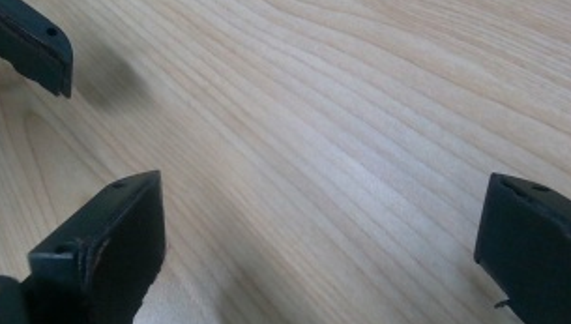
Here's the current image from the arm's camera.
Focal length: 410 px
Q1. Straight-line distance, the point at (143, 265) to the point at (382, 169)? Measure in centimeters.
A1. 7.7 cm.

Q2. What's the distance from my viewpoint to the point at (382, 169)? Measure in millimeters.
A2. 127 mm.

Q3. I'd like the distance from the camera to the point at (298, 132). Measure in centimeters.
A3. 14.1 cm.

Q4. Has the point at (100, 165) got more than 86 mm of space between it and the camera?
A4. Yes.

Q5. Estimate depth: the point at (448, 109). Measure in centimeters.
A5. 13.5 cm.

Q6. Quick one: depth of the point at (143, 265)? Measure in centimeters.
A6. 8.3 cm.

